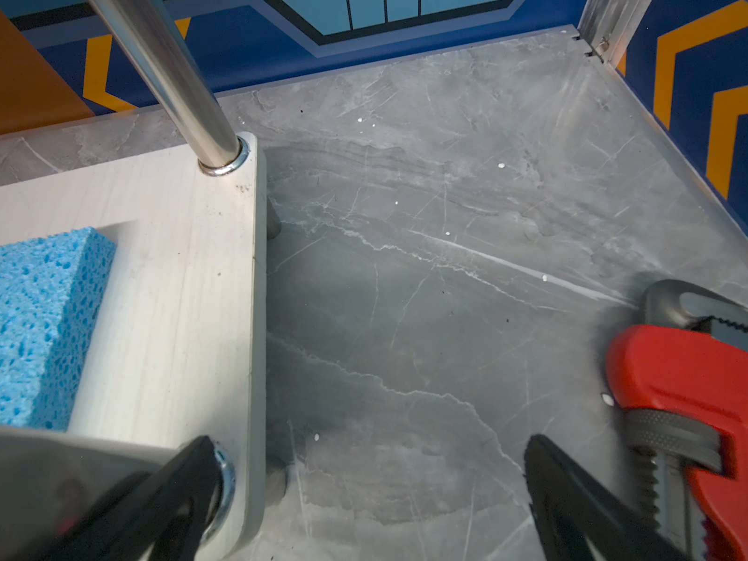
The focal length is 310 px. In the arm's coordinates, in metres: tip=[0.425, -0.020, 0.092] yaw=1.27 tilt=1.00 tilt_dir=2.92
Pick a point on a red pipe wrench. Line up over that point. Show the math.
Red pipe wrench: at (688, 379)
Spot straight below the gripper: (390, 461)
Gap right in the picture ≈ 0.138 m
Gap up in the picture ≈ 0.030 m
Picture right, in the arm's axes = (cos(yaw), sin(yaw)) = (cos(1.27), sin(1.27)) = (0.296, 0.955)
Picture up, in the arm's axes = (-sin(yaw), cos(yaw)) = (-0.955, 0.296)
Move = gap right × picture right + gap up × picture up = 0.138 × (0.296, 0.955) + 0.030 × (-0.955, 0.296) = (0.012, 0.141) m
Target = tip + move = (0.425, -0.020) + (0.012, 0.141) = (0.437, 0.121) m
Distance to move = √(0.012² + 0.141²) = 0.142 m
Already lined up (within 0.02 m)? 0.142 ≥ 0.02, so no
